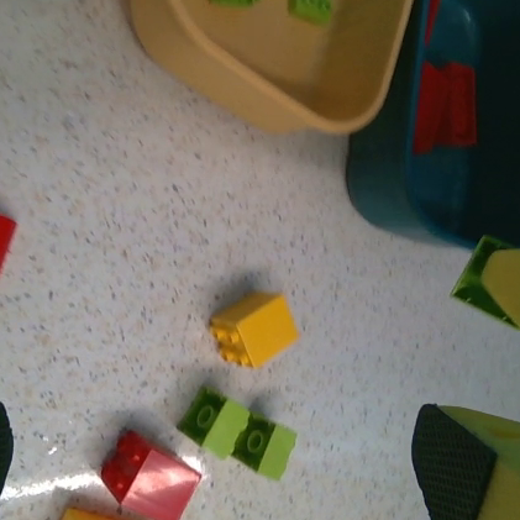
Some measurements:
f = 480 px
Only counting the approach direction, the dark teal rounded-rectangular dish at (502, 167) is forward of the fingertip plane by 33.4 cm.
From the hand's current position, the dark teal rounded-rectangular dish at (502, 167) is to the right.
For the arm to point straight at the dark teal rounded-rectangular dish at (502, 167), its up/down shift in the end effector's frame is 4.7 cm down.
